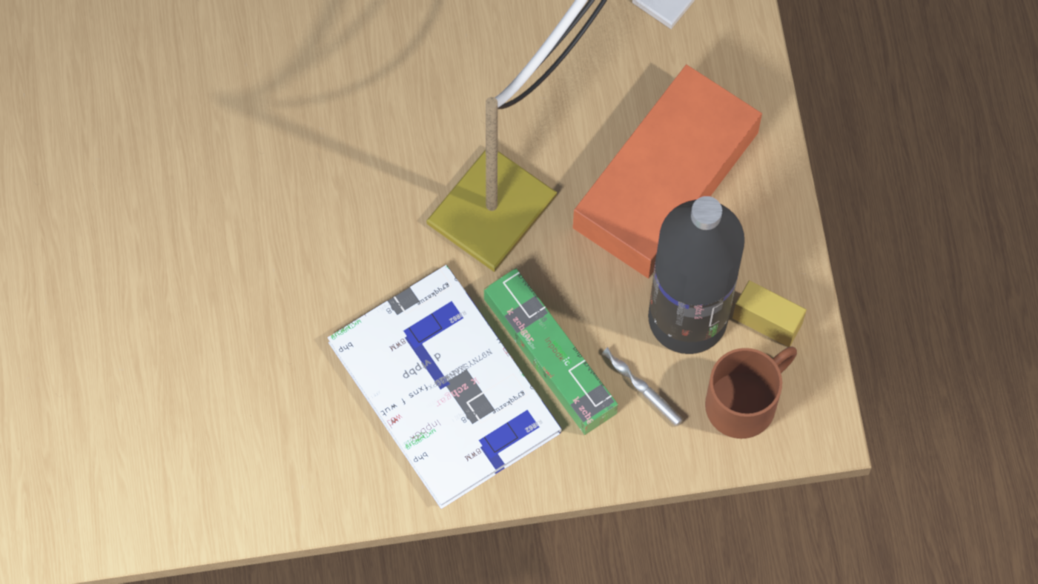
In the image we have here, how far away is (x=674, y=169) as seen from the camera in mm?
3292

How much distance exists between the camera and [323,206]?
333.4 cm

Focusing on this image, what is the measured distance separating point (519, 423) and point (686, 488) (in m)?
0.19

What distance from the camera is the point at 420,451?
3.22m

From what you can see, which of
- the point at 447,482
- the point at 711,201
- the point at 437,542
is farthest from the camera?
the point at 437,542

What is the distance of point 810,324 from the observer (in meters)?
3.29

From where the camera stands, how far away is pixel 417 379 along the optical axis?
324.6 centimetres

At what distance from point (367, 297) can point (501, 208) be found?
178mm

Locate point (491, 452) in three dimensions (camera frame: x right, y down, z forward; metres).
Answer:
(-0.029, 0.172, 3.218)

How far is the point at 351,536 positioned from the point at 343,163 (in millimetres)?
432

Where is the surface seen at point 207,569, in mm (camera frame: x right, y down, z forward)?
(-333, 297, 3212)

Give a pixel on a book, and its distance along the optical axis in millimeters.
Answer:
(444, 386), 3243 millimeters

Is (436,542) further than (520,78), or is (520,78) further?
(436,542)

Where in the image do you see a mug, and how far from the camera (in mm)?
(746,390), 3258 mm

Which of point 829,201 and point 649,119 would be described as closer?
point 649,119

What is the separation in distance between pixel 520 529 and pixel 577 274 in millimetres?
768

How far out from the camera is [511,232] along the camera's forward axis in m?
3.31

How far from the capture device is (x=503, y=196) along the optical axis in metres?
3.32

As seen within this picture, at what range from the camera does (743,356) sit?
3.21 m
